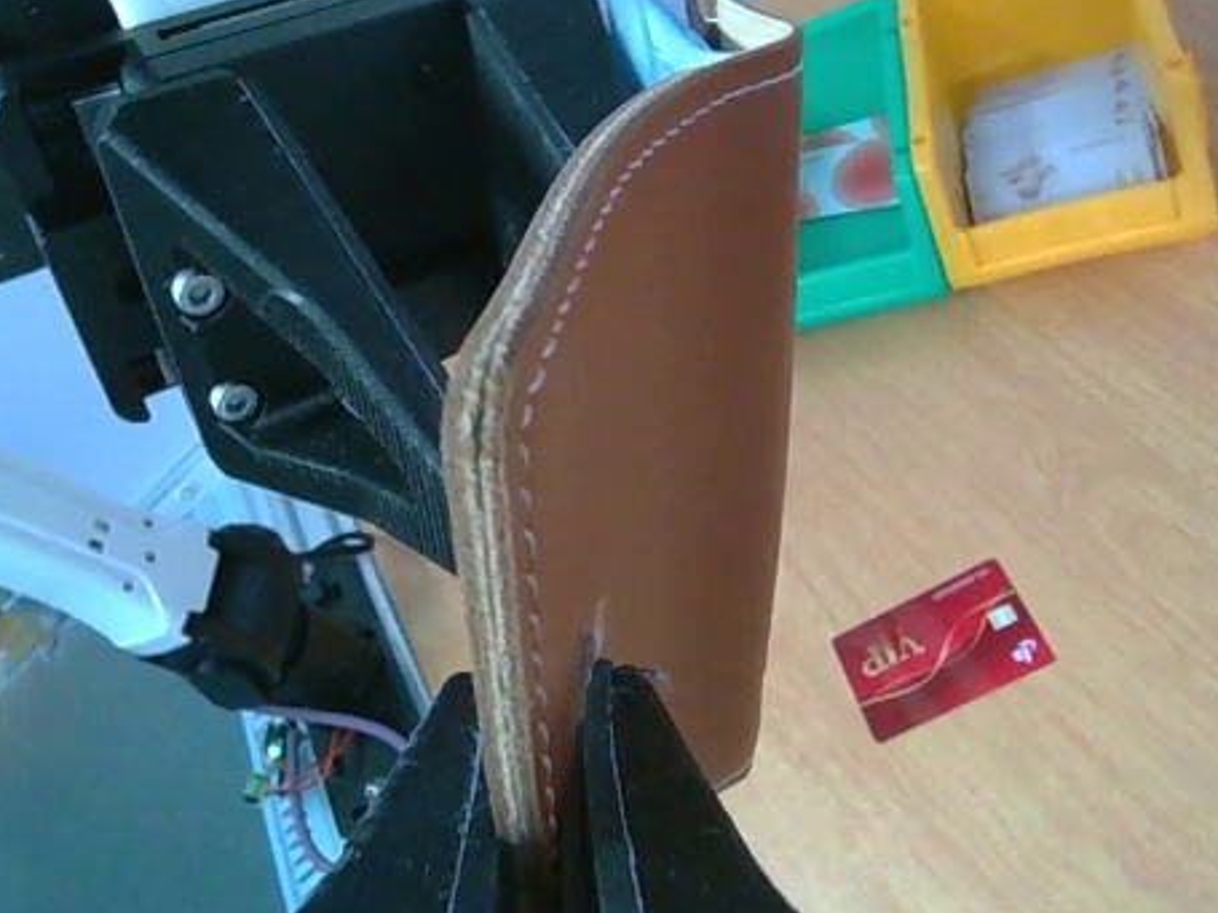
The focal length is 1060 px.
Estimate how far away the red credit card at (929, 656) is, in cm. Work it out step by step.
Real size ≈ 8.3 cm
Edge pixels: (858, 692), (1026, 609)
Apparent size = sqrt((1026 - 858)^2 + (692 - 609)^2) = 187 px
Depth = focal length * real size / apparent size = 1060 * 8.3 / 187 = 47.0 cm
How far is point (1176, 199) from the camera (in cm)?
47.0
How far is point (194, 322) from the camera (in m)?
0.153
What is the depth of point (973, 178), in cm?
56.2
